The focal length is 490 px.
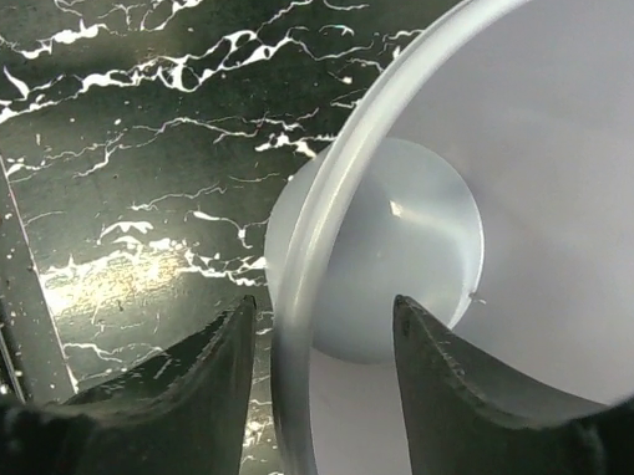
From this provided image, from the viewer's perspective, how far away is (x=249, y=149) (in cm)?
37.8

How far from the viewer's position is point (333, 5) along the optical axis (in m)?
0.382

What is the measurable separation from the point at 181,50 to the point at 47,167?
0.127 metres

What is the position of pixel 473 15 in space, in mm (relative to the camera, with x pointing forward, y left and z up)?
(130, -42, 60)

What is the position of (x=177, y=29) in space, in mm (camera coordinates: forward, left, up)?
(359, 101, 152)

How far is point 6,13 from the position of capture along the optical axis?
0.336 m

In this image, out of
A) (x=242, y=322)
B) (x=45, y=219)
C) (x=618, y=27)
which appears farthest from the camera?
(x=45, y=219)

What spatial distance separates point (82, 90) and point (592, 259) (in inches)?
13.48

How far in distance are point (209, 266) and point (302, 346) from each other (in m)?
0.262

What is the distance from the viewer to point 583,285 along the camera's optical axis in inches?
9.32

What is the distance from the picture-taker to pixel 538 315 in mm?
246

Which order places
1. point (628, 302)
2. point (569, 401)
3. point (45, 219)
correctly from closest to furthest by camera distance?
1. point (569, 401)
2. point (628, 302)
3. point (45, 219)

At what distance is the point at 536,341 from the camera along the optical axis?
0.798 ft

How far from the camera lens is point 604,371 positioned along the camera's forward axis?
0.229 m

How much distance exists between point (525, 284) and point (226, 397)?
7.76 inches

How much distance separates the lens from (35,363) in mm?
361

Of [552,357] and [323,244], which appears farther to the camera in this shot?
[552,357]

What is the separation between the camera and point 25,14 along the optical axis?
33.8cm

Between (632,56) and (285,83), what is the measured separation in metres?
0.249

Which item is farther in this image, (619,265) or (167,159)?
(167,159)

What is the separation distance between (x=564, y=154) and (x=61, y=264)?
334 mm

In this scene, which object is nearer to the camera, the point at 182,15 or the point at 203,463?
the point at 203,463

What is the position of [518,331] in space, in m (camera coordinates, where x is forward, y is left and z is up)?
(0.249, -0.105, -0.049)
